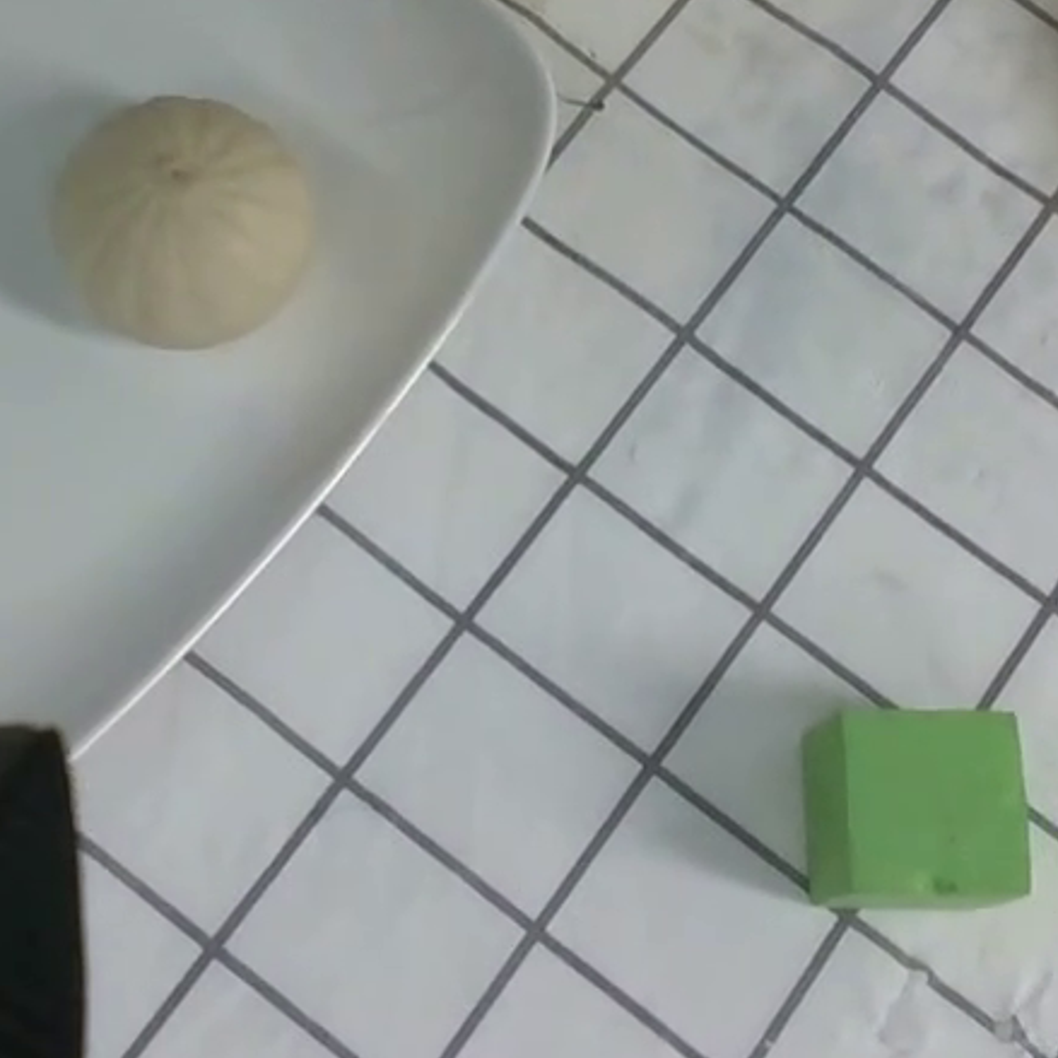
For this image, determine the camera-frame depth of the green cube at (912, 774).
410 mm
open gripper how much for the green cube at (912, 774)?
41 mm
